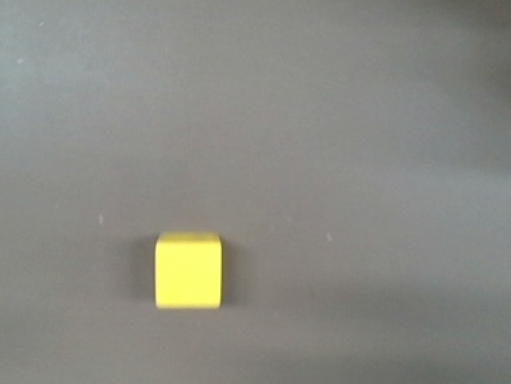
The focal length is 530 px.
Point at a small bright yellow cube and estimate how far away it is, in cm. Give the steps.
Pixel: (187, 257)
Endpoints: (156, 270), (221, 270)
Apparent size = 221 − 156 = 65 px
Physical size ≈ 4.9 cm
Depth = focal length × physical size ÷ apparent size = 530 × 4.9 ÷ 65 = 40.0 cm
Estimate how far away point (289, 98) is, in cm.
42.3
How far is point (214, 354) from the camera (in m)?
0.456
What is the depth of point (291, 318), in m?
0.450
